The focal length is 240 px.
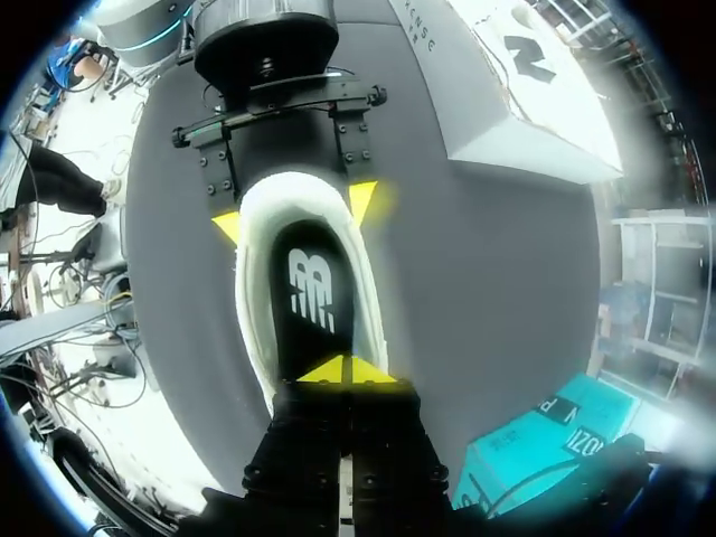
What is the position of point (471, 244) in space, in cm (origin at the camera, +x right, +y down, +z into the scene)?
(12.0, -2.5, 21.2)

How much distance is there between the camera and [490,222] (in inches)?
8.36

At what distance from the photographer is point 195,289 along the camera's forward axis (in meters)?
0.191

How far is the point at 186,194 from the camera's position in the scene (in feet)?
0.603

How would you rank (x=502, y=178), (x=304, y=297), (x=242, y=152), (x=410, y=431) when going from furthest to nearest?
1. (x=502, y=178)
2. (x=242, y=152)
3. (x=304, y=297)
4. (x=410, y=431)

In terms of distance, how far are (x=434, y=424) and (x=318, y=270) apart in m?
0.232

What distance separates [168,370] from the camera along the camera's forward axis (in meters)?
0.193

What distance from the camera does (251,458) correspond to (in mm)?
209

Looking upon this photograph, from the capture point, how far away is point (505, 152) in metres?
0.173

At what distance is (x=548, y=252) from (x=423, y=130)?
21.7 centimetres

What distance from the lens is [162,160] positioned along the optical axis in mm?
177

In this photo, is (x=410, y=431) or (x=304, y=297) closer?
(x=410, y=431)

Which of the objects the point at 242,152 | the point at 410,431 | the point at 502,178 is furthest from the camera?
the point at 502,178

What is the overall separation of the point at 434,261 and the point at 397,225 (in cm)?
4.8

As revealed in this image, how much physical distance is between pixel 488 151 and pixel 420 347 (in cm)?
20.2

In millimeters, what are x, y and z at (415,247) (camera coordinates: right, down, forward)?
(58, -20, 206)

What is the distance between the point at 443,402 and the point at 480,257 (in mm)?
164

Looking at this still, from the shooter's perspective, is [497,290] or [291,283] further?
[497,290]

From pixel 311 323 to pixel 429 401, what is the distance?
0.172 metres

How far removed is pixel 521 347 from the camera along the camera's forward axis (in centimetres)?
22.9

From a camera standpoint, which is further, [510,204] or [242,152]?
[510,204]

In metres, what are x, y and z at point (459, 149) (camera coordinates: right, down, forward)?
(0.100, -0.111, 0.182)

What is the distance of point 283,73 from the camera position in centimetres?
9.6
